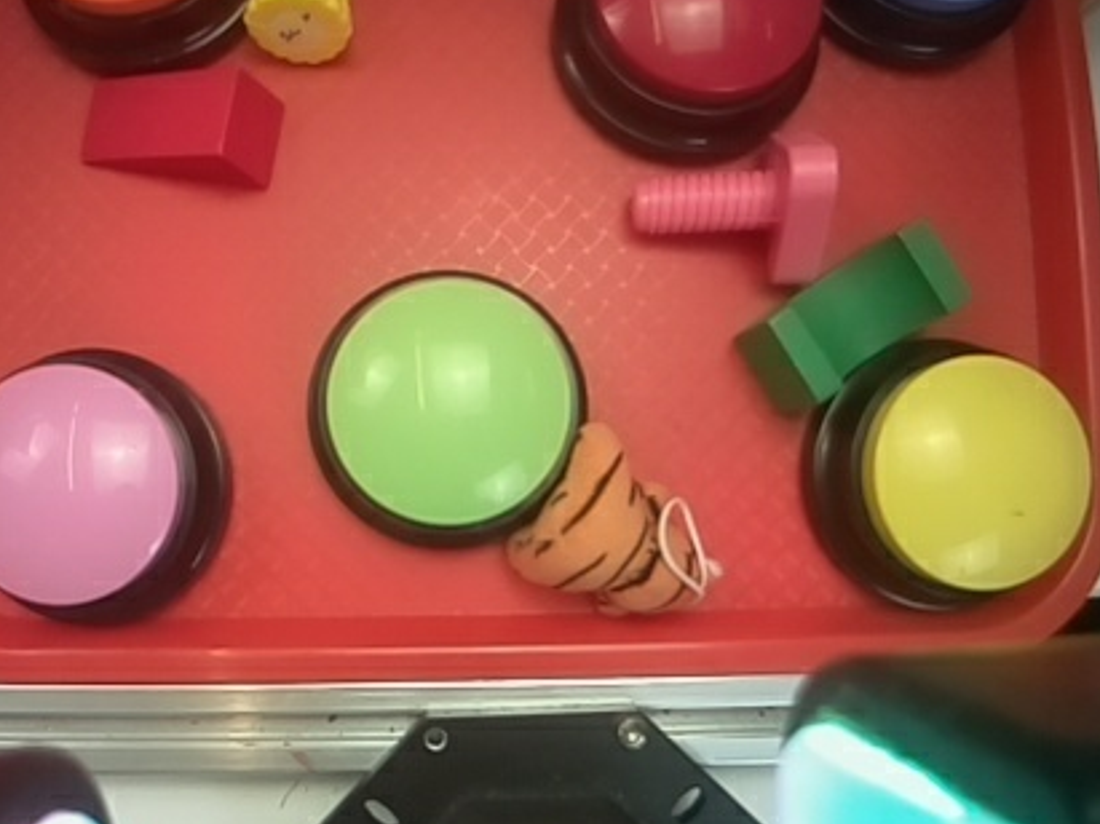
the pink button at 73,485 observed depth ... 26 centimetres
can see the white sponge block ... No
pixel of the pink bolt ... 742,204
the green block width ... 3 centimetres
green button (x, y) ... 450,399
